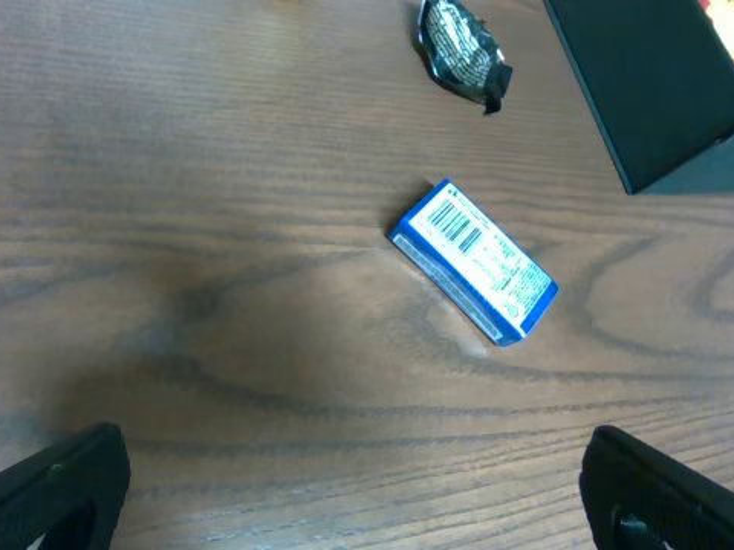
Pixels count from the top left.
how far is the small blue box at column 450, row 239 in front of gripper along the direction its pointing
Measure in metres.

In the pointing direction, the distance still to close between the jaws and the small blue box is 0.139 m.

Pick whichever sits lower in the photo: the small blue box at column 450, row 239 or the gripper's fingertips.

The gripper's fingertips are lower in the photo.

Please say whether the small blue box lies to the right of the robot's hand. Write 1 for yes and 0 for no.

1

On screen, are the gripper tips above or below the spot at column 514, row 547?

The gripper tips appear above the spot at column 514, row 547 in the image.

